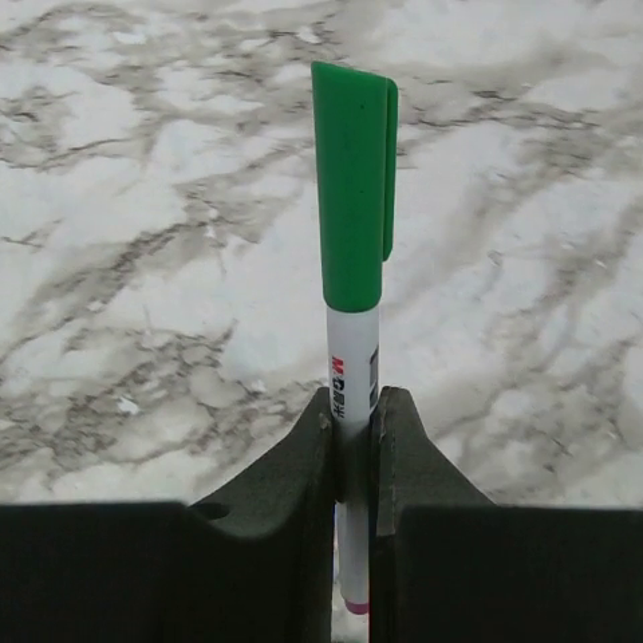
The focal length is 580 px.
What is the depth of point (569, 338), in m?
0.292
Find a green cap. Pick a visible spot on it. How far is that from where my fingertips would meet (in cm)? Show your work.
Where the fingertips would meet: at (362, 401), depth ≈ 14.9 cm
Green cap: at (355, 94), depth ≈ 8.7 cm
Ahead = object depth - fingertip depth = 8.7 - 14.9 = -6.2 cm
Right of the fingertips ≈ 0.2 cm
Down from the fingertips ≈ -5.4 cm
Total distance = sqrt(ahead^2 + right^2 + down^2) = sqrt((-6.2)^2 + 0.2^2 + (-5.4)^2) = 8.2 cm
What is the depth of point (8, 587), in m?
0.031
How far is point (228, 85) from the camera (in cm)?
28.6
